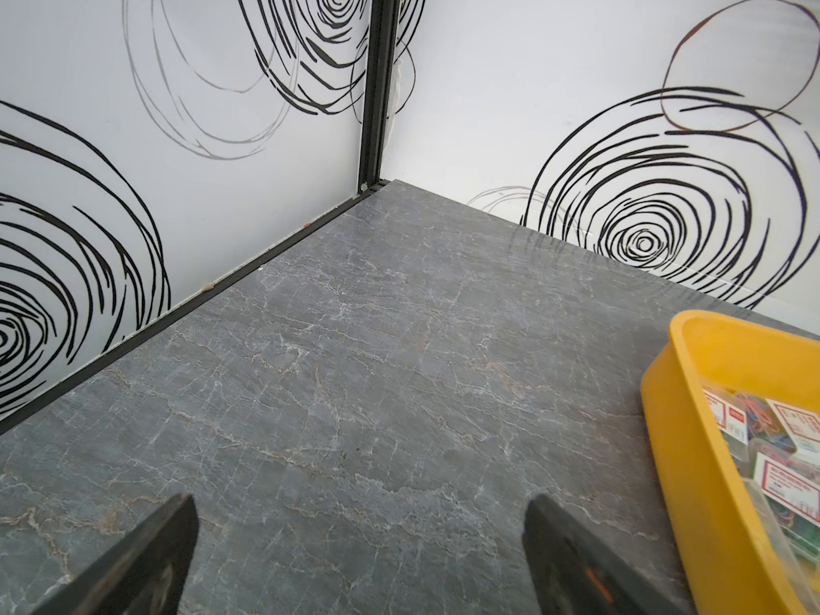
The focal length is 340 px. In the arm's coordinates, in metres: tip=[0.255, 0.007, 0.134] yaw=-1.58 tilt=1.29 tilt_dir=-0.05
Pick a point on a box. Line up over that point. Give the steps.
Box: at (682, 426)
Spot straight below the gripper: (329, 604)
Error right in the picture ≈ 0.226 m
Error up in the picture ≈ 0.082 m
Picture right, in the arm's axes = (cos(yaw), sin(yaw)) = (cos(-1.58), sin(-1.58)) = (-0.009, -1.000)
Picture up, in the arm's axes = (-sin(yaw), cos(yaw)) = (1.000, -0.009)
Move = error right · picture right + error up · picture up = 0.226 · (-0.009, -1.000) + 0.082 · (1.000, -0.009) = (0.080, -0.227) m
New position = tip + move = (0.255, 0.007) + (0.080, -0.227) = (0.335, -0.220) m
Distance to move = √(0.080² + (-0.227)²) = 0.241 m
Lined up to begin with (within 0.02 m)? 0.241 ≥ 0.02, so no
